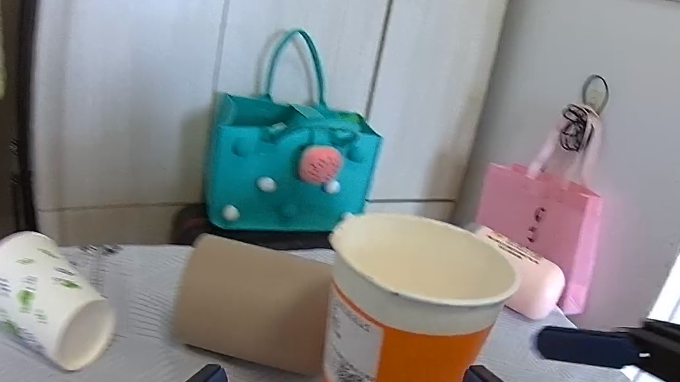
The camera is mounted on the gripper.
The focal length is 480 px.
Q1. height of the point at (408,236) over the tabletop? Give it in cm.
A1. Its height is 13.2 cm.

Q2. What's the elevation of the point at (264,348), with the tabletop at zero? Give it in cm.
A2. It's 2.6 cm up.

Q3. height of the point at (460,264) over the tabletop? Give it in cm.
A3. Its height is 12.8 cm.

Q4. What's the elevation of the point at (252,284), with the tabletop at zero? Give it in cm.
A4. It's 6.2 cm up.

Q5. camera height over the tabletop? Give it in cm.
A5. It's 22.2 cm up.

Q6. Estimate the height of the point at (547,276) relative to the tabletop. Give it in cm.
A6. It's 4.9 cm up.

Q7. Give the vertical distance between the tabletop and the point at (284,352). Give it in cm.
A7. It's 2.6 cm up.

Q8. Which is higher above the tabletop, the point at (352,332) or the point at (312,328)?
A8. It's the point at (352,332).

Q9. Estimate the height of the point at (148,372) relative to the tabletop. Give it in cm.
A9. It's 0.0 cm up.

